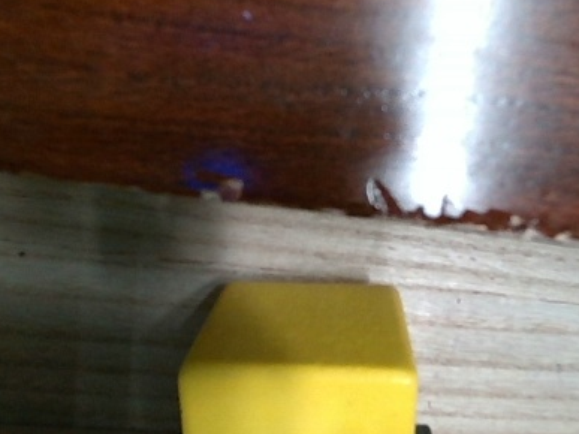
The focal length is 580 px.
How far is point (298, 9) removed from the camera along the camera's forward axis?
81 mm

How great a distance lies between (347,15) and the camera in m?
0.081

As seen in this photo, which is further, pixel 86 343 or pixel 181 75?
pixel 86 343

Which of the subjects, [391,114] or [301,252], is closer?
[391,114]

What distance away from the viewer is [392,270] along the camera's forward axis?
176mm

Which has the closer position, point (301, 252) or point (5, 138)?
point (5, 138)

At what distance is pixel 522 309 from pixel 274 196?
12.7 cm

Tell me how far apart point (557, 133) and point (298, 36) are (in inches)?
1.62

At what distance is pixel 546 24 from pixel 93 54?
6.4cm

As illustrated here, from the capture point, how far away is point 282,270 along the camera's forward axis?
0.575 ft

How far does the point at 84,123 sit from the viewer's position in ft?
0.270

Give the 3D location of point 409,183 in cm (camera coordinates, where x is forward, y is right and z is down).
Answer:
(8.5, 1.8, -0.5)

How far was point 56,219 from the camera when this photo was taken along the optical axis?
0.560 feet

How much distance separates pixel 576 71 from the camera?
0.083 meters

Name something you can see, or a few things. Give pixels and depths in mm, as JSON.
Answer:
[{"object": "yellow block", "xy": [296, 416], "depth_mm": 122}]

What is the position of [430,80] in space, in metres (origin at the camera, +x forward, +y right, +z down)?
(0.083, 0.020, -0.020)

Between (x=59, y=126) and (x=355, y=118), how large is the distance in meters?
0.041

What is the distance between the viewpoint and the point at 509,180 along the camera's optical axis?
3.35 inches
